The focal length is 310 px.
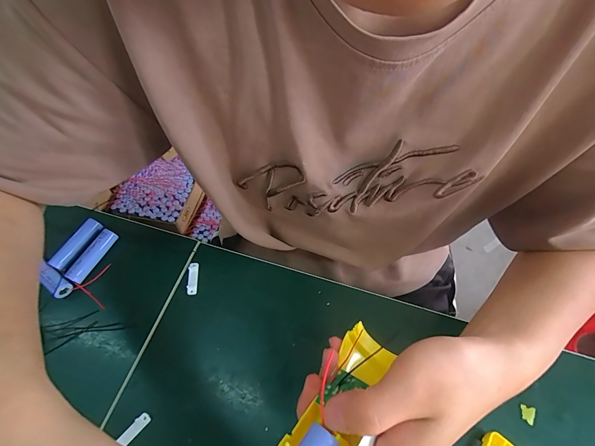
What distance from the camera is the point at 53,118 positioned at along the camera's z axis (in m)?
0.20

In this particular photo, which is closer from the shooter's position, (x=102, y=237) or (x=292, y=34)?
(x=292, y=34)

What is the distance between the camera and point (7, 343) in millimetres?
141

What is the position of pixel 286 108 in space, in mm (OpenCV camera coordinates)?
(-8, -78, 211)

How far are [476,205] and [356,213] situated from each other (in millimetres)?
118

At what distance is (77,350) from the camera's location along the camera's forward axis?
1.018 ft

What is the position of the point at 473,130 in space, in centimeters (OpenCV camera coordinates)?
(12.4, -6.6, 21.7)

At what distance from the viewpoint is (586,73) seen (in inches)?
7.29

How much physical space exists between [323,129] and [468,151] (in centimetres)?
10.7

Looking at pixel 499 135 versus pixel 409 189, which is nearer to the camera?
pixel 499 135

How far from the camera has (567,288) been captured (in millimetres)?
243

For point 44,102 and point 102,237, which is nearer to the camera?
point 44,102

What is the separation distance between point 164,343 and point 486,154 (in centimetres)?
33.7

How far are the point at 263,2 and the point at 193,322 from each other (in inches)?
11.47

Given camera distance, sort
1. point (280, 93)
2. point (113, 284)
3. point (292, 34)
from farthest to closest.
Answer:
point (113, 284)
point (280, 93)
point (292, 34)

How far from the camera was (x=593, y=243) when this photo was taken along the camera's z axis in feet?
0.88

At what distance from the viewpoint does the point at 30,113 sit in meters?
0.19

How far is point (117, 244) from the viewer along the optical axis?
1.208 feet

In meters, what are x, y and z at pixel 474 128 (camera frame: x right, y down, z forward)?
(0.124, -0.067, 0.217)

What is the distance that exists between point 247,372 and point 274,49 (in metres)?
0.28

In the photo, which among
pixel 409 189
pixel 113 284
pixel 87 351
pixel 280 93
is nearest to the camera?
pixel 280 93

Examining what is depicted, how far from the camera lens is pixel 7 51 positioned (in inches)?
6.97

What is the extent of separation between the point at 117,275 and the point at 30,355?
0.23 metres
